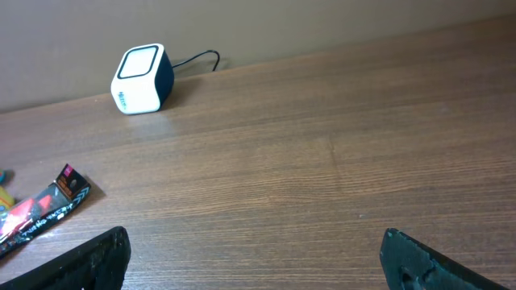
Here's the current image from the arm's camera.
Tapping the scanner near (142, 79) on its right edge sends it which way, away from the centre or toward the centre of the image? Away from the centre.
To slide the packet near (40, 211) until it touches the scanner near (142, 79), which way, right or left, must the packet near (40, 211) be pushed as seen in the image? Right.
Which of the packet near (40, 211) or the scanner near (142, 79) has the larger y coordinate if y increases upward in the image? The scanner.
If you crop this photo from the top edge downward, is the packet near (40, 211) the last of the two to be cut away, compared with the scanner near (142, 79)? Yes.
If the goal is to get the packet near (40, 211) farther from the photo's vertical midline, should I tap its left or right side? Right.
